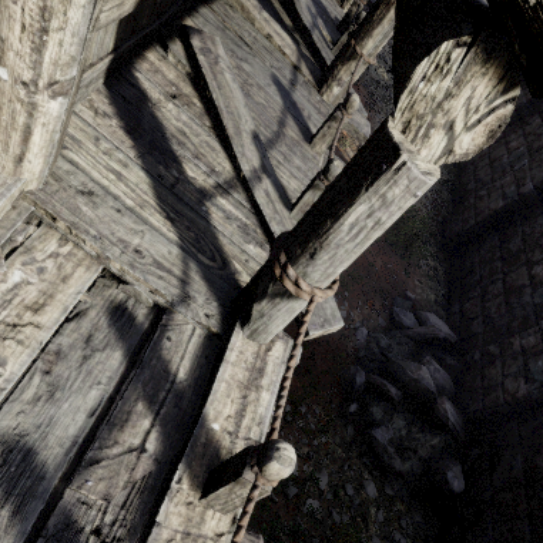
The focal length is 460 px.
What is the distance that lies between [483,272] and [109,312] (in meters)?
9.28

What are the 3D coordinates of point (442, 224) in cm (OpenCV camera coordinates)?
(436, -115, 1258)

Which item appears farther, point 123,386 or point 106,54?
point 106,54

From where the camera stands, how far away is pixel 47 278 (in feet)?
9.16

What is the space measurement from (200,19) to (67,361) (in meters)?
4.57

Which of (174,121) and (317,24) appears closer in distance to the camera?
(174,121)

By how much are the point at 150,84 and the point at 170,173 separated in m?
1.02

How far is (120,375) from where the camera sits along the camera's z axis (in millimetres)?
2774

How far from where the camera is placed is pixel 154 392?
281 cm

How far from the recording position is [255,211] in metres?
4.44

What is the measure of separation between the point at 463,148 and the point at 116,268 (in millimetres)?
2183

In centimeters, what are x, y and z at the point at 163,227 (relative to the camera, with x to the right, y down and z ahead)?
(-86, -33, 353)

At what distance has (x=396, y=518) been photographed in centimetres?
623

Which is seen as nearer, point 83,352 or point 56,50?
point 56,50

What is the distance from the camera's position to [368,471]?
21.6 ft

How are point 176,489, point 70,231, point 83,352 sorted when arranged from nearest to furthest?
point 176,489
point 83,352
point 70,231

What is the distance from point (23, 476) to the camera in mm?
2143

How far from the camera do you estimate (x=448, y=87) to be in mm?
2290

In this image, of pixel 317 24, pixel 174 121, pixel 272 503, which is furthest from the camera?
pixel 317 24

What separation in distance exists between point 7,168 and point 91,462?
5.82ft

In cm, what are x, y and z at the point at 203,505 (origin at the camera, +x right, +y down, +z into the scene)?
(-40, 136, 251)

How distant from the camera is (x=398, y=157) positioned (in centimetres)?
234

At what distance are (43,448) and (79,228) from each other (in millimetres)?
1399
